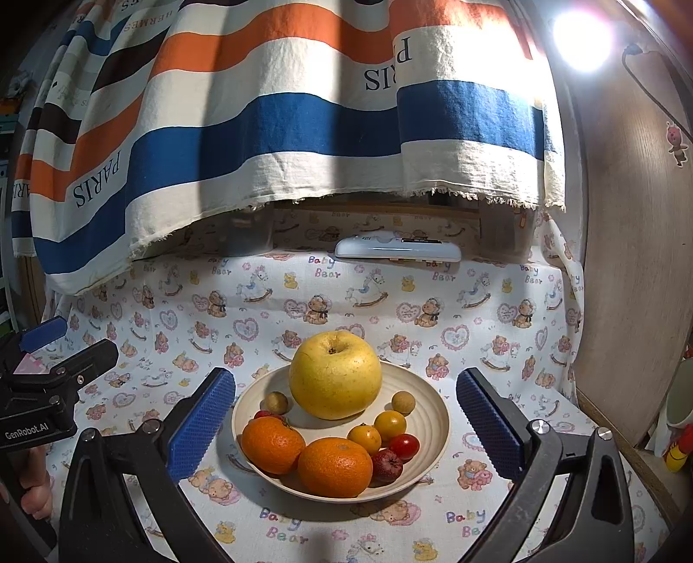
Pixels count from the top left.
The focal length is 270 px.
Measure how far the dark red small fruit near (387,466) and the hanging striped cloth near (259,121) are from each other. 30.9 cm
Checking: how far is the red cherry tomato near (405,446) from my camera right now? 17.9 cm
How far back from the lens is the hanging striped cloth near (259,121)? 20.3 cm
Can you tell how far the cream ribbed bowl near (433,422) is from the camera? 21.8 cm
